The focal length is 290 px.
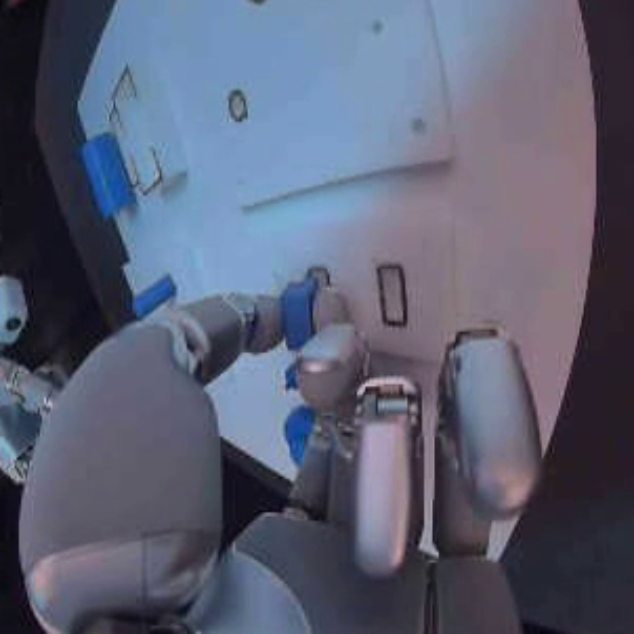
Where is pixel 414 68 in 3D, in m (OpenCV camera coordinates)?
(0.034, -0.066, 0.081)

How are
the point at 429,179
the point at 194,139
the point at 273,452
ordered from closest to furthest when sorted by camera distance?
the point at 429,179 → the point at 194,139 → the point at 273,452

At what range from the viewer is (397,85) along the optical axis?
86 mm

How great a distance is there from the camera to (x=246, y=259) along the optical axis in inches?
6.52

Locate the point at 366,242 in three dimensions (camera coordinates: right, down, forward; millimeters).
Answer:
(21, -25, 120)

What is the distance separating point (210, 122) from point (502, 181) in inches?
5.34

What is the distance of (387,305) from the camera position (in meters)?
0.13

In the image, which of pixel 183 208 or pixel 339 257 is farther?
pixel 183 208

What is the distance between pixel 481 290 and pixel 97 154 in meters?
0.27

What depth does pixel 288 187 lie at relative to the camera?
12.6 centimetres

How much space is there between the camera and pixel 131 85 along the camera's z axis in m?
0.15

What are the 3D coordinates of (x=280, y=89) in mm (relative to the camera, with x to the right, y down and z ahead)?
(-13, -77, 108)

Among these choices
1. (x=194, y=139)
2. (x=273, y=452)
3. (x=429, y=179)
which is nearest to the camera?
(x=429, y=179)

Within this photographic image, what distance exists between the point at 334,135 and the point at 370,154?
0.02 m

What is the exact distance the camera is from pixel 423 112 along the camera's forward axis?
0.282 ft

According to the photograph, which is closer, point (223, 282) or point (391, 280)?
point (391, 280)

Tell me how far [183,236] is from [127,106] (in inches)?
3.60

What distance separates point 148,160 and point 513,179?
19.5 cm

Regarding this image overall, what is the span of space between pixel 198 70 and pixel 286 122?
61 millimetres

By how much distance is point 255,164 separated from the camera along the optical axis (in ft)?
0.43

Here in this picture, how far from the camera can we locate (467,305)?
0.356 ft

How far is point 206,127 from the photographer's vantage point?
0.450 feet

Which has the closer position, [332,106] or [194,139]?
[332,106]
